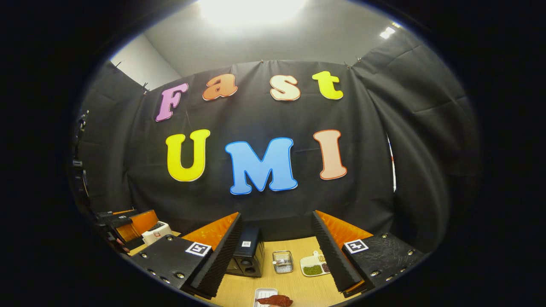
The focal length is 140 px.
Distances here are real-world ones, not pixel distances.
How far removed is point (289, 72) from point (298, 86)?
6.16 inches

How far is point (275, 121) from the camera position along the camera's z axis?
0.700 m

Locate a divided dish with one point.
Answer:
[313, 266]

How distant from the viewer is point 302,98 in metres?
0.723

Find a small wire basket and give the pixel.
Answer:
[282, 261]

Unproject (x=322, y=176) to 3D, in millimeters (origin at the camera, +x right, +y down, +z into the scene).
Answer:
(251, 119, 669)

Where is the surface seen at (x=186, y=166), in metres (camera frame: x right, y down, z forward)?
(-0.484, 0.062, 0.639)

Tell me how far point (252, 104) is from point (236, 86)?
19.7 cm

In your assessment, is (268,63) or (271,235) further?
(268,63)

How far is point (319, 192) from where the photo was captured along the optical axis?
2.156 ft

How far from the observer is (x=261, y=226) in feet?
2.037

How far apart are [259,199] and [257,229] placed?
7.19 inches

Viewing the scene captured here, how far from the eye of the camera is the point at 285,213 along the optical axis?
637 millimetres

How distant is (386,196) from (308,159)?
555 mm

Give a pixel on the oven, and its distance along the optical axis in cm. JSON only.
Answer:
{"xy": [247, 256], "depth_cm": 30.4}

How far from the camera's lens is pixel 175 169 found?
623mm

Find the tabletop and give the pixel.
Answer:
[294, 283]

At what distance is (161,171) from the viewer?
1.978ft

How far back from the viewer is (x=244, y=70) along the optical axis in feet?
2.398
